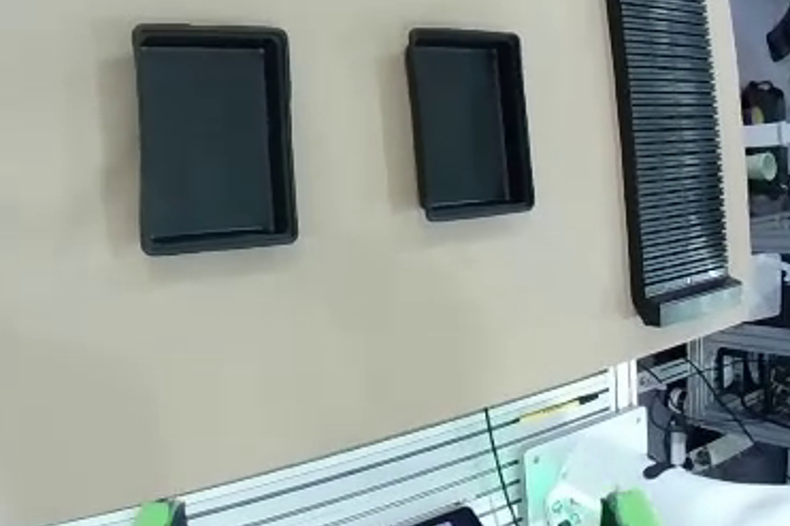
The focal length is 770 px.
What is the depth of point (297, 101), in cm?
68.9
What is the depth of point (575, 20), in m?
0.856
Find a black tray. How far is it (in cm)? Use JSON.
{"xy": [216, 167], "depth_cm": 65.5}
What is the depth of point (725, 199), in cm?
101.2
